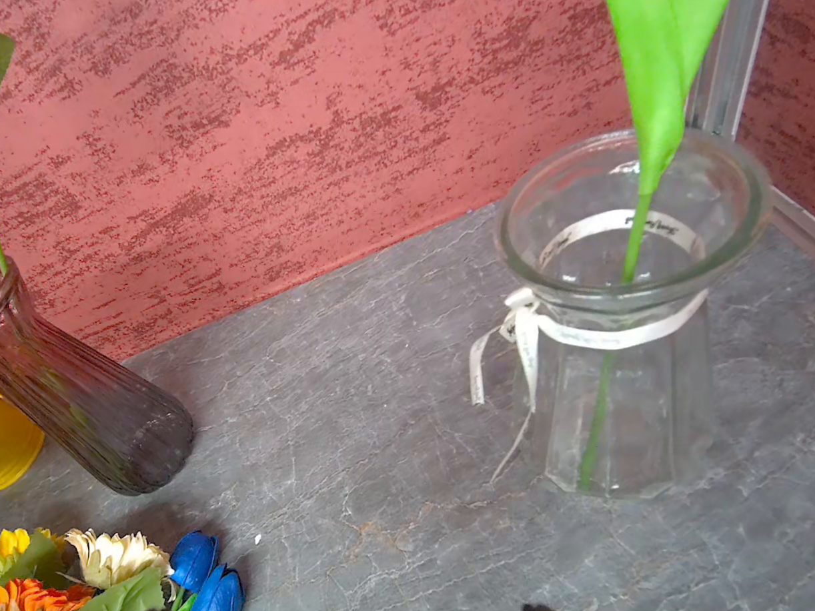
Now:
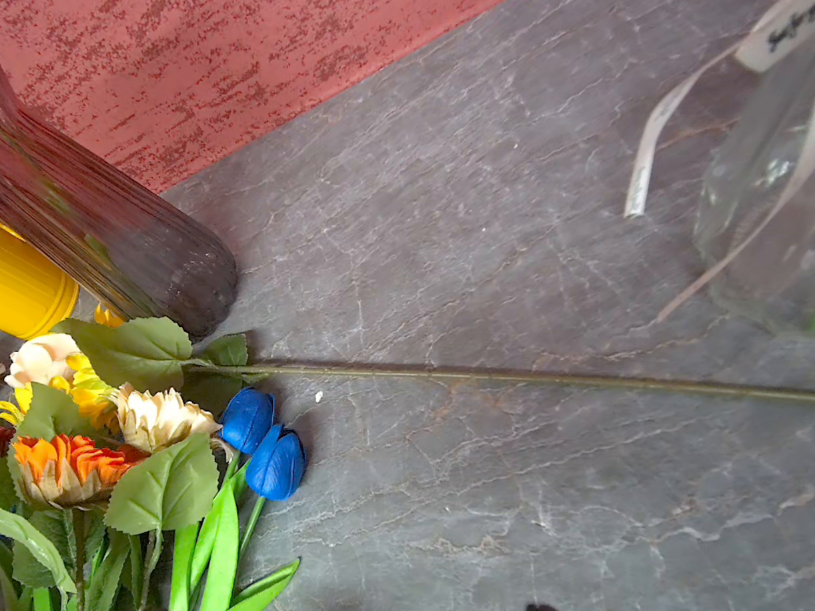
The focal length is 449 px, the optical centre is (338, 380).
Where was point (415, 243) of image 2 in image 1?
[336, 413]
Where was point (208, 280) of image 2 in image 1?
[167, 437]
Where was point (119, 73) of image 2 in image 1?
[108, 271]
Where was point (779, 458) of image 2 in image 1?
[577, 580]
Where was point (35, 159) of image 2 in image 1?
[41, 354]
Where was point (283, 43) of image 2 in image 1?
[240, 257]
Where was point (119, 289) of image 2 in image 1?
[91, 447]
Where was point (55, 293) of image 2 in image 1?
[21, 445]
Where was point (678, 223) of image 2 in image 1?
[509, 409]
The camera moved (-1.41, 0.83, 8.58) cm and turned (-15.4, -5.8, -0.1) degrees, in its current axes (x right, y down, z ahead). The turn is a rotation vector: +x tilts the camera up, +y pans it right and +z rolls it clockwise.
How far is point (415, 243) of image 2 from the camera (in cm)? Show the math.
Match in image 1: (336, 413)
Lens distortion: small, but non-square pixels can throw off triangulation
Estimated depth ≈ 31.6 cm
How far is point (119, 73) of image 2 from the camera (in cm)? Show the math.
Match in image 1: (108, 271)
Lens distortion: small, but non-square pixels can throw off triangulation
Estimated depth ≈ 42.3 cm
